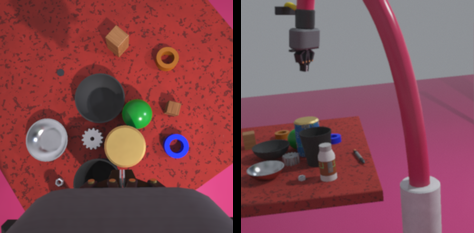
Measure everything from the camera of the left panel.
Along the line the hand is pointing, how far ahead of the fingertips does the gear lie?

9.3in

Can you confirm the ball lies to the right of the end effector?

yes

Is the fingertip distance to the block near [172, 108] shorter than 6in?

no

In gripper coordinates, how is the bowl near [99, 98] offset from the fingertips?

left: 2.1in / up: 3.3in / forward: 10.6in

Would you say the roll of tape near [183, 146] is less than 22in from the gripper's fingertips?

yes

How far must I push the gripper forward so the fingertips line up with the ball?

7.8in

